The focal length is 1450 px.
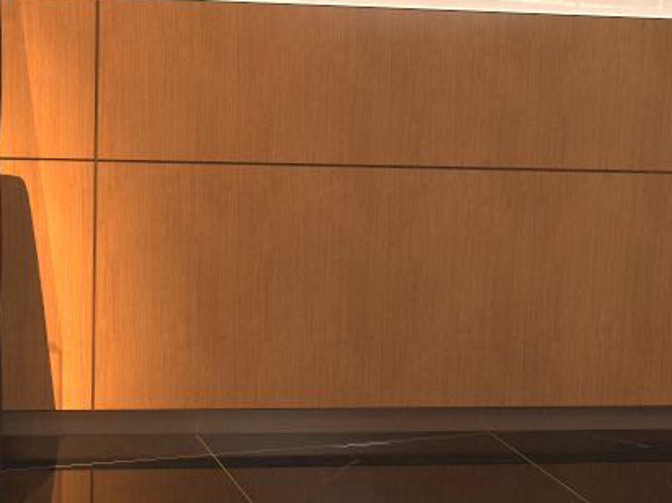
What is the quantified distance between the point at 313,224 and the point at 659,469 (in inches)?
54.8

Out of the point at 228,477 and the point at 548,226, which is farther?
the point at 548,226

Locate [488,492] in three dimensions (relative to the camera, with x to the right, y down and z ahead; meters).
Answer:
(0.47, 0.74, 4.48)

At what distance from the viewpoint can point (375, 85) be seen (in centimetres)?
471

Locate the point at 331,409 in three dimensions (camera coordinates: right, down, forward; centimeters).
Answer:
(-2, 54, 497)

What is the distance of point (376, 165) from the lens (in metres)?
4.77

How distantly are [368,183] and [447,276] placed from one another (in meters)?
0.42

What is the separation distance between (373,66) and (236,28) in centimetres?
46

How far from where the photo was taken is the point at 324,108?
4.70 m

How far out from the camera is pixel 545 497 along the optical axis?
14.6ft

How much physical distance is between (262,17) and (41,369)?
1349mm

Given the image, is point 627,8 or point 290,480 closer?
point 290,480

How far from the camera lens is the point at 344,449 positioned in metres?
4.81

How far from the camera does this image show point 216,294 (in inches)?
188

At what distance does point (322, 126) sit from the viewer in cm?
471

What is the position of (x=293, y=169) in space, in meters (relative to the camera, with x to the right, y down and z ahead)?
(-0.14, -0.27, 4.72)

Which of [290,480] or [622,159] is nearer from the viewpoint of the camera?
[290,480]

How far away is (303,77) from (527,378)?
1301 millimetres

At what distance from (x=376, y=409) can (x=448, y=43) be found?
1.27 meters

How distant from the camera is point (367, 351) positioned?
192 inches

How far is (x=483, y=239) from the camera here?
4877 mm
